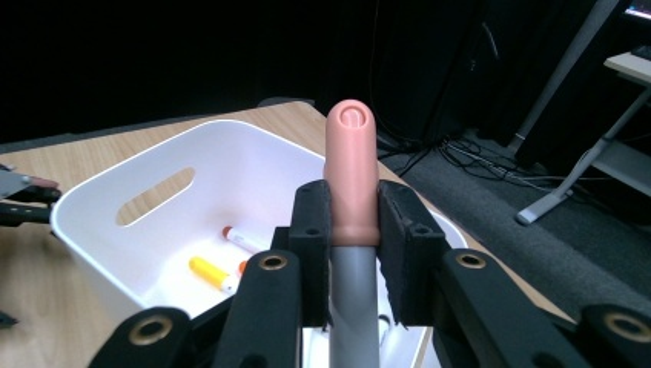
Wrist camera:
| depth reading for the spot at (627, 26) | 1.50 meters |
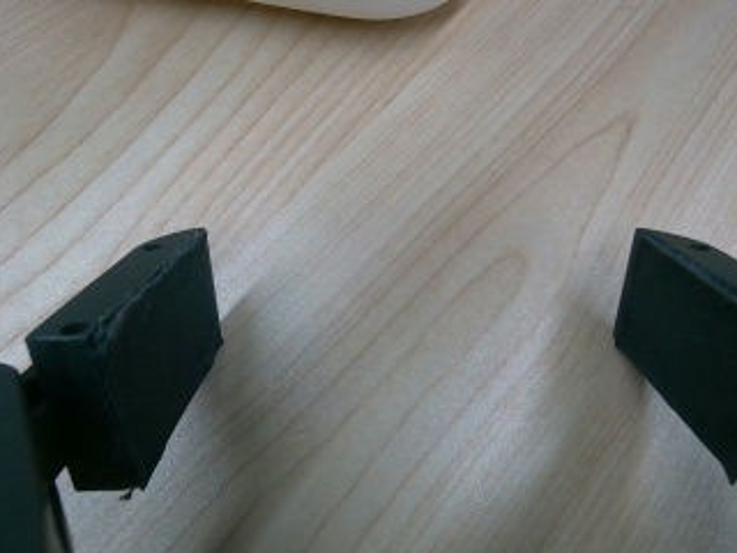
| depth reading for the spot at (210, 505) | 0.09 meters |
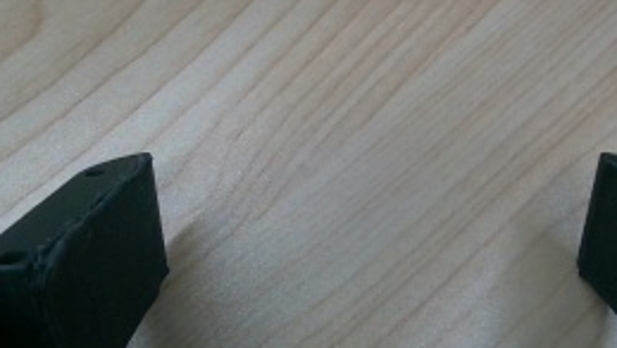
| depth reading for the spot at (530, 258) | 0.10 meters |
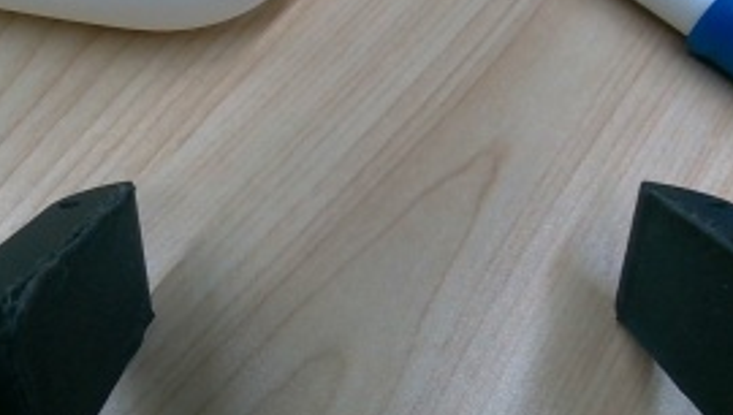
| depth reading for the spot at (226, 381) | 0.09 meters |
